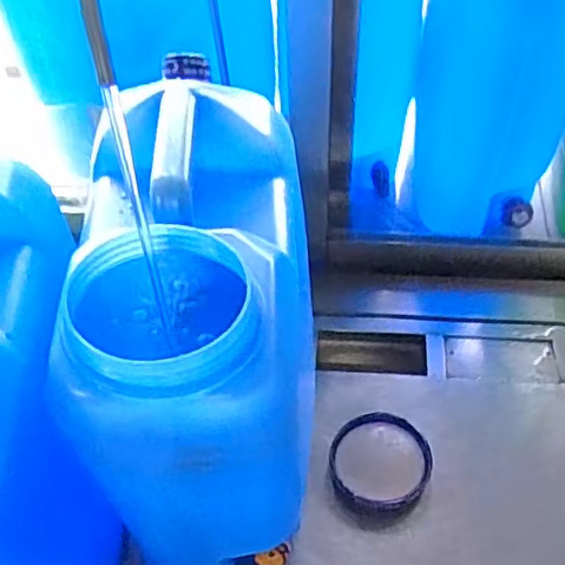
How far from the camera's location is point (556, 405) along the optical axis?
0.84 m

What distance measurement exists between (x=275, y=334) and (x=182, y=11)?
533 mm

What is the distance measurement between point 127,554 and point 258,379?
0.39 m

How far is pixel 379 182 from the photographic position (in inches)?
40.70

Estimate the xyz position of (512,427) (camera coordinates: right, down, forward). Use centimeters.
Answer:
(29.0, 18.3, 82.4)

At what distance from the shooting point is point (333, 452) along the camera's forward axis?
2.575ft

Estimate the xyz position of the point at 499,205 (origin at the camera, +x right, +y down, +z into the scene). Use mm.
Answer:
(308, -103, 978)

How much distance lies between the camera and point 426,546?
2.378 feet

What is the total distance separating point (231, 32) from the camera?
34.51 inches

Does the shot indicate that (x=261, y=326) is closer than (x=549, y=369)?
Yes

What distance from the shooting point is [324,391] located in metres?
0.86

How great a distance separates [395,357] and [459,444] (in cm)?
14.4

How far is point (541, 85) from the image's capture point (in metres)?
0.82

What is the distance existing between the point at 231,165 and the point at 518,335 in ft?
1.63

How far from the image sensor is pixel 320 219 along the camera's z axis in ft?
2.96

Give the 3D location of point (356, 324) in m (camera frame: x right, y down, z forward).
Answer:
(0.104, 0.062, 0.949)

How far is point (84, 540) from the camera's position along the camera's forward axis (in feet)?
1.98

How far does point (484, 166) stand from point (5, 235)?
59.7cm

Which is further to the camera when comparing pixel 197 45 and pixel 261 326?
pixel 197 45

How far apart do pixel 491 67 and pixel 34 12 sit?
516 millimetres
